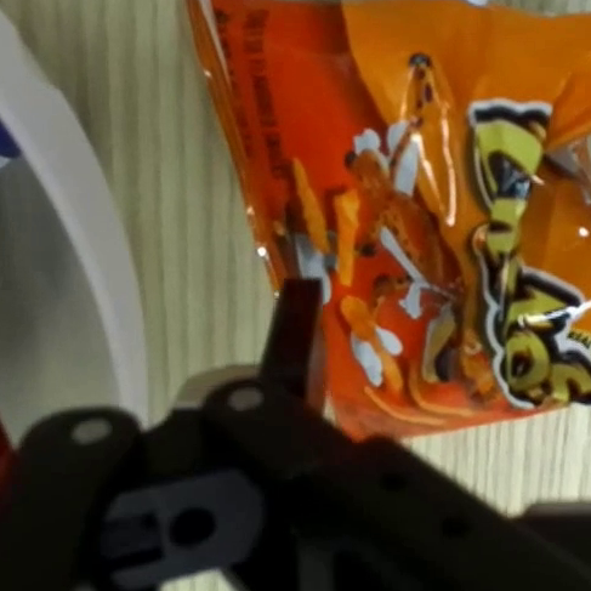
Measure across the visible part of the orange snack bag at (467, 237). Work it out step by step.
Real span: about 8.8 cm
Endpoints: (456, 427), (482, 3)
Span in the image = sqrt((482 - 456)^2 + (427 - 3)^2) = 425 px
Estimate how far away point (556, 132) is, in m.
0.147
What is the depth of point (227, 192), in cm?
21.3
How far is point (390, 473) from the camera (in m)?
0.092
